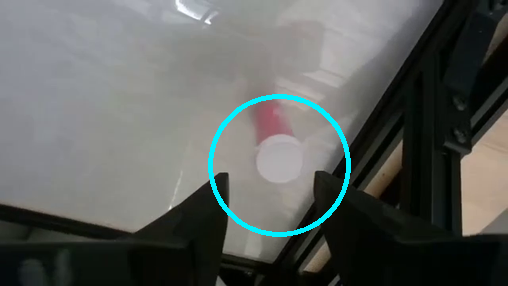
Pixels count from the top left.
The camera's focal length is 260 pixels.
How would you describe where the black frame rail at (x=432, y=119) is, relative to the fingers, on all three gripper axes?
85 mm to the right, 19 mm up and 36 mm forward, gripper frame.
